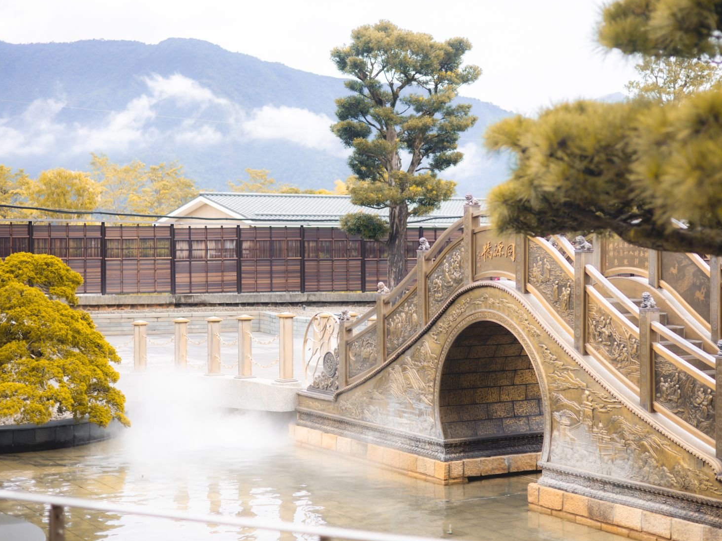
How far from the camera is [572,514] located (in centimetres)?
887

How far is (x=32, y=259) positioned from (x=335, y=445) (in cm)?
498

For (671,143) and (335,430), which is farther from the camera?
(335,430)

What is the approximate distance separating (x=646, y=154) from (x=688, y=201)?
1.27 feet

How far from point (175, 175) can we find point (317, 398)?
60.9m

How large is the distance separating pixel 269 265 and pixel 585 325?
71.9 feet

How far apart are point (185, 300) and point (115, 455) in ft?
53.0

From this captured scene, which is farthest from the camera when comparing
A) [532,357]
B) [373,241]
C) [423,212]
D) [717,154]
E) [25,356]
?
[373,241]

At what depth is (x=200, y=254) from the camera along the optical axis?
29503 millimetres

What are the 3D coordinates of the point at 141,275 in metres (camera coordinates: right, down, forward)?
(-6.60, 0.13, 28.58)

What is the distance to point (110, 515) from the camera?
29.6ft

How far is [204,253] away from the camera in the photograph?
1164 inches

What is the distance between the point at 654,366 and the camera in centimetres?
814

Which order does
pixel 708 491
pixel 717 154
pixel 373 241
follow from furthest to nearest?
1. pixel 373 241
2. pixel 708 491
3. pixel 717 154

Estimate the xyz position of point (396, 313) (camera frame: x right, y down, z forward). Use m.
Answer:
(0.45, 0.54, 11.83)

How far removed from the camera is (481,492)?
10223mm

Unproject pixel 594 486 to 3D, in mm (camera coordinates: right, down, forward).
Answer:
(2195, 2026, 8705)

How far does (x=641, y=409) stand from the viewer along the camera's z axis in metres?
8.12

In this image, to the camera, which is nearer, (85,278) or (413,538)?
(413,538)

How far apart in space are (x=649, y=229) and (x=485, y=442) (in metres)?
6.86

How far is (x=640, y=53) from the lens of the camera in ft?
14.9

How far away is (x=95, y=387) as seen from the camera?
1231cm

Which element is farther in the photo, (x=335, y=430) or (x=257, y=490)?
(x=335, y=430)
